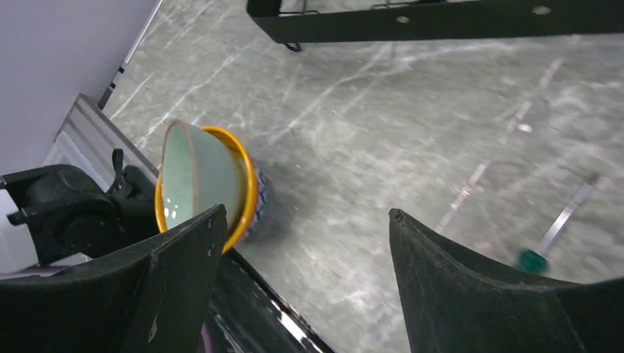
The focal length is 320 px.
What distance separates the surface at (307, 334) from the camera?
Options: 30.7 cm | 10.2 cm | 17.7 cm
30.7 cm
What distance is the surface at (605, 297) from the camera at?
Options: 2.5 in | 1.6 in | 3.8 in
1.6 in
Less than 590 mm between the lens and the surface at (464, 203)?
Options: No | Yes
Yes
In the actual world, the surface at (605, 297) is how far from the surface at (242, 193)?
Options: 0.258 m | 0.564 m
0.258 m
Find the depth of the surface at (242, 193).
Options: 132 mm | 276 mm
276 mm
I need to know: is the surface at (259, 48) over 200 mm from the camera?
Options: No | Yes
Yes
